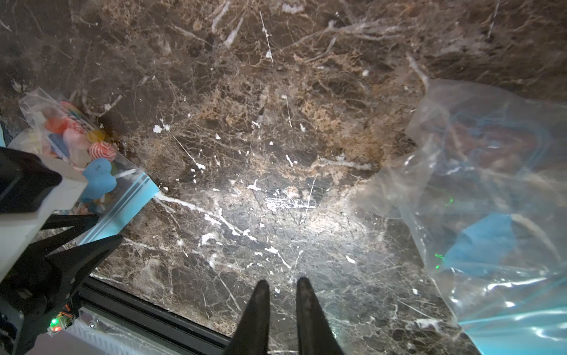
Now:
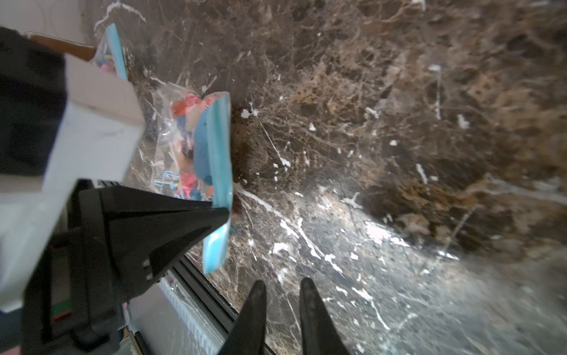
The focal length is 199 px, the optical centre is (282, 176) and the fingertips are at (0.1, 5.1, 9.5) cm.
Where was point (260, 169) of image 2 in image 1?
[179, 176]
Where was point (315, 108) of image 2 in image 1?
[217, 122]
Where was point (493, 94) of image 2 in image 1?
[312, 112]
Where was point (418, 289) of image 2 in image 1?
[301, 233]
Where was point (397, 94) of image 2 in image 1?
[268, 112]
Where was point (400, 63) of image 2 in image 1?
[266, 93]
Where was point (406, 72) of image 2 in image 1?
[270, 98]
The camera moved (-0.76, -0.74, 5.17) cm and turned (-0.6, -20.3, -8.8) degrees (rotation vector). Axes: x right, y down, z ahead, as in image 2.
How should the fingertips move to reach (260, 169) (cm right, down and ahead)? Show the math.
In image 1: (179, 176)
Lens distortion: small
Without the rotation = (179, 176) rotated by (0.6, 20.3, 8.8) degrees = (258, 165)
Parallax in y = 165 - 169 = -4 px, too small to triangulate
Depth ≈ 17.6 cm
Right of the camera = (x - centre x) · depth / focal length = (260 - 282) · 17.6 / 199 = -1.9 cm
Down from the camera = (y - centre y) · depth / focal length = (169 - 176) · 17.6 / 199 = -0.6 cm
Offset = (right, down, depth) - fingertips = (-1.9, -0.6, 17.6) - (0.1, 5.1, 9.5) = (-2.0, -5.7, 8.1) cm
If I closed now, would that point be between the fingertips? no
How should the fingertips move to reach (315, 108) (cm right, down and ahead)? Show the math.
In image 1: (217, 122)
Lens distortion: small
Without the rotation = (217, 122) rotated by (0.6, 20.3, 8.8) degrees = (298, 118)
Parallax in x = 298 - 315 = -17 px
Pixels from centre = 298 - 282 = 16 px
Depth = (focal length · move right - pixels from centre · move ahead) / parallax = (199 · (-0.76) - 16 · 5.17) / (-17) = (-151.24 - 82.72) / (-17) = -233.96 / (-17) = 13.8 cm
Right of the camera ≈ 2.3 cm
Down from the camera ≈ -4.4 cm
Offset = (right, down, depth) - fingertips = (2.3, -4.4, 13.8) - (0.1, 5.1, 9.5) = (2.2, -9.5, 4.3) cm
If I closed now, would that point be between the fingertips? no
